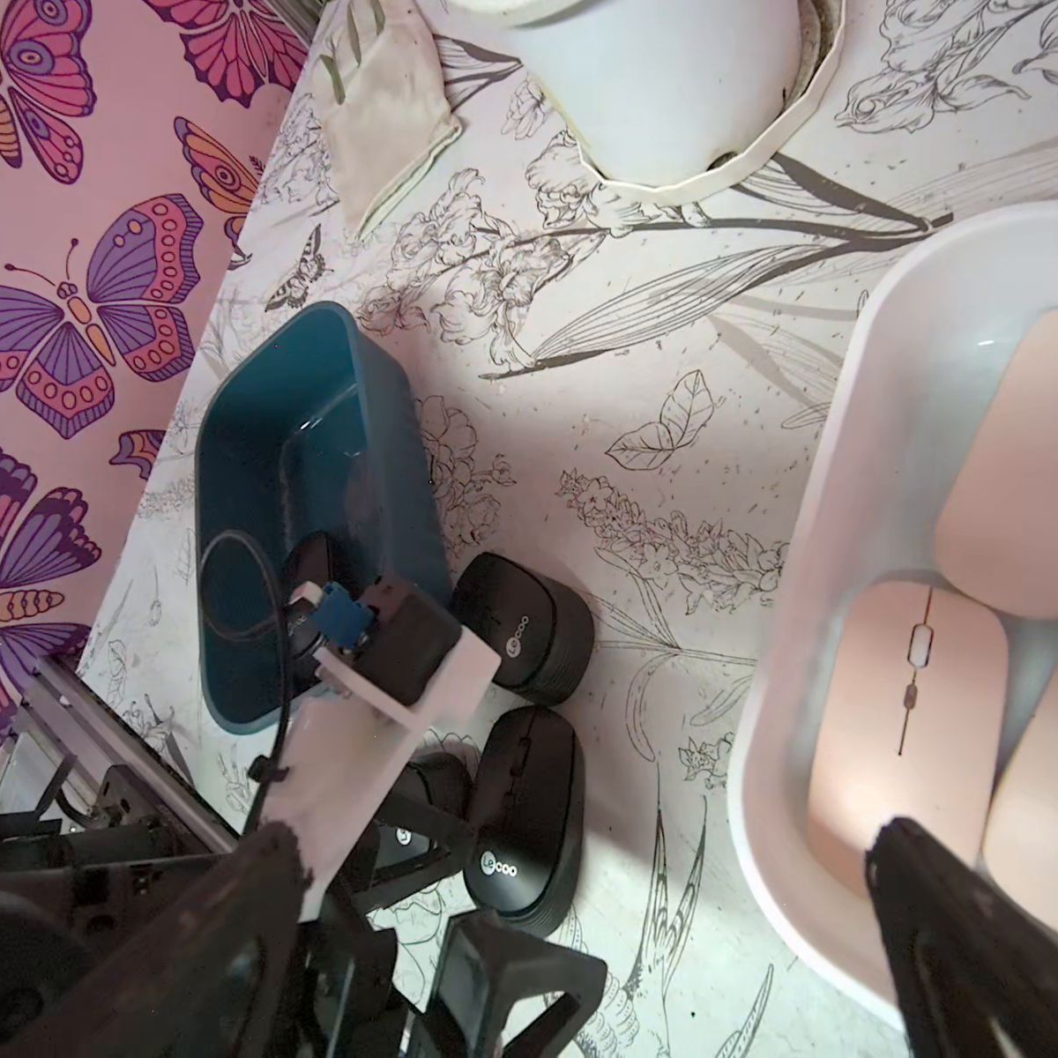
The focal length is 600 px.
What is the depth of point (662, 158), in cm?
32.9
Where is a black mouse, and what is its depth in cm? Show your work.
Location: (531, 777)
Opposite edges: (470, 813), (583, 826)
Apparent size = sqrt((583 - 470)^2 + (826 - 813)^2) = 114 px
Actual size: about 5.6 cm
Depth = focal length * actual size / apparent size = 600 * 5.6 / 114 = 29.5 cm
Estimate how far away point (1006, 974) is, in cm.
6.7
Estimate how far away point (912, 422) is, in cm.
26.0
